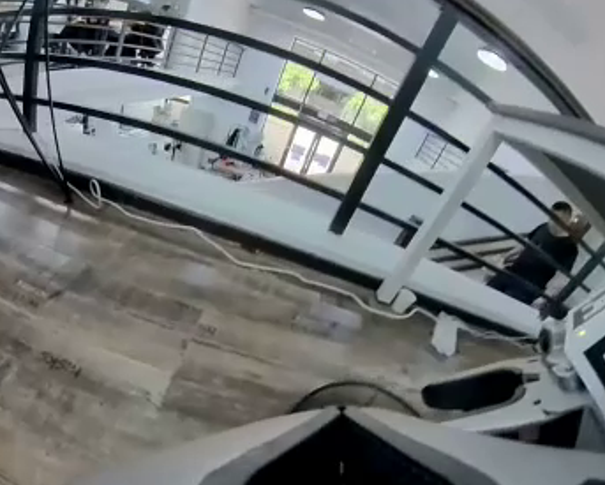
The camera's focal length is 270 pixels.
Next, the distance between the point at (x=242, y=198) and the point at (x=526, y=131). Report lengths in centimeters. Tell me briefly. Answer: roughly 92.9 cm
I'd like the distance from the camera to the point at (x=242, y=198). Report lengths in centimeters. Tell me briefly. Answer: 103.1 cm from the camera.
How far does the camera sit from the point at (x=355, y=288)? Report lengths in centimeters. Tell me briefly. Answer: 97.1 cm, roughly.
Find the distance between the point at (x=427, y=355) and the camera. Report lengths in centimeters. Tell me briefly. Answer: Maybe 79.4 cm.
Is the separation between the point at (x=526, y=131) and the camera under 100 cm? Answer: Yes.
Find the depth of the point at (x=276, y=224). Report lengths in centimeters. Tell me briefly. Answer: Roughly 96.1 cm from the viewpoint.
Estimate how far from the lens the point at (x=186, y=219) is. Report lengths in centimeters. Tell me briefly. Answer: Close to 89.5 cm.
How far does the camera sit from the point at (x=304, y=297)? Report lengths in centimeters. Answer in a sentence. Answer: It's 82.8 cm away.
